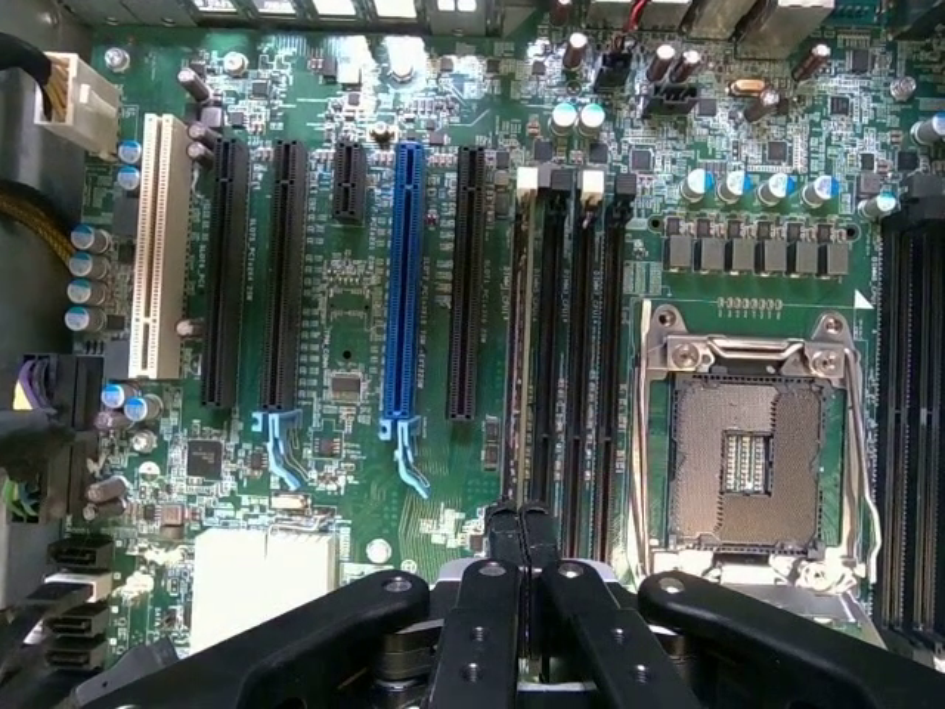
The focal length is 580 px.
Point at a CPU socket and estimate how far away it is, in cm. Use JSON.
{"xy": [753, 445], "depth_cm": 19.2}
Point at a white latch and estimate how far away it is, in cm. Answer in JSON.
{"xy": [527, 180], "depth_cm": 17.9}
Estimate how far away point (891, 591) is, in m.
0.187
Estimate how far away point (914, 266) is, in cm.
19.1
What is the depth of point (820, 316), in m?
0.193
